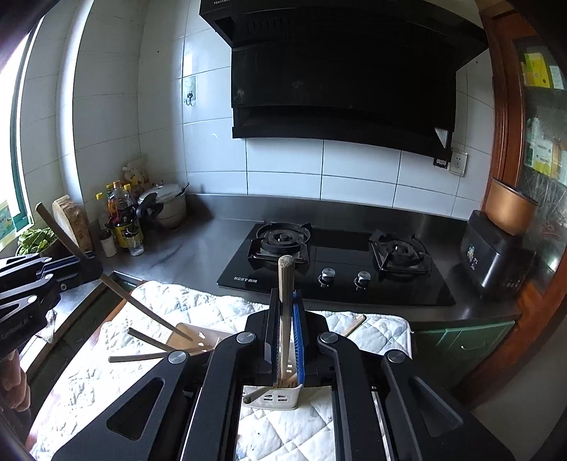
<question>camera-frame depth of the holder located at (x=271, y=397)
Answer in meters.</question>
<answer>0.26</answer>
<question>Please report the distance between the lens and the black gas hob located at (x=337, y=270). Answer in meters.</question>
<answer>0.68</answer>
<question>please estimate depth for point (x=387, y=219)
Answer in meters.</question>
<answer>0.88</answer>
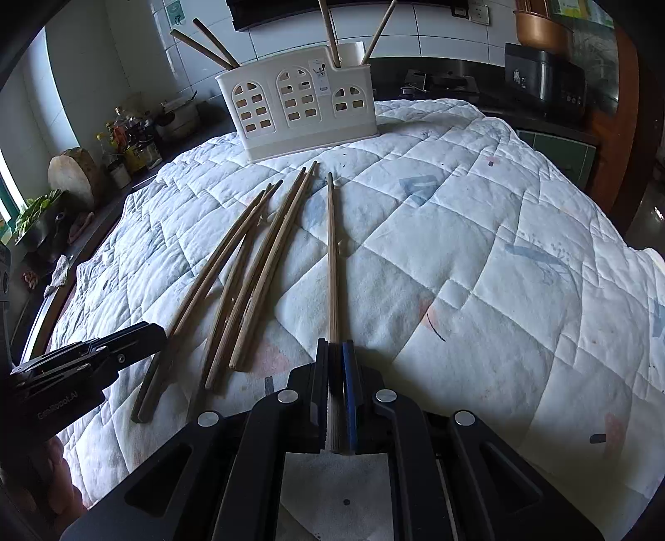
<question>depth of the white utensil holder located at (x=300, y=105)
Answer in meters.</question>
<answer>0.26</answer>
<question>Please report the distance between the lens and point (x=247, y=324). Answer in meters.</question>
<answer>0.14</answer>
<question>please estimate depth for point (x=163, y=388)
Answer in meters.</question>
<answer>0.13</answer>
